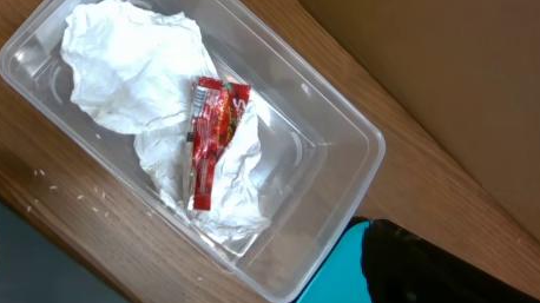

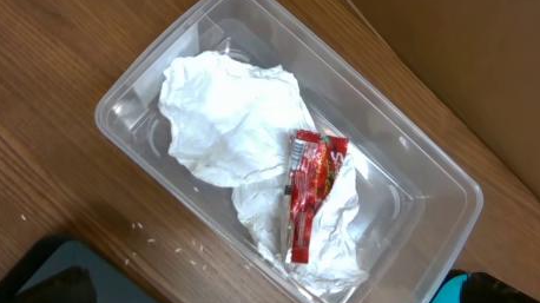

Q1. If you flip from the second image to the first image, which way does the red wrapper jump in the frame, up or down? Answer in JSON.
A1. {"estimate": "up"}

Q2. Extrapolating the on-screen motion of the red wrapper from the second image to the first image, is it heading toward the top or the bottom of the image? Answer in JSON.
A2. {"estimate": "the top"}

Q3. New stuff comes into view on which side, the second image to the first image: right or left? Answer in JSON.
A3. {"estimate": "right"}

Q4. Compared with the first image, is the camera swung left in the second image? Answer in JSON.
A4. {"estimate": "yes"}

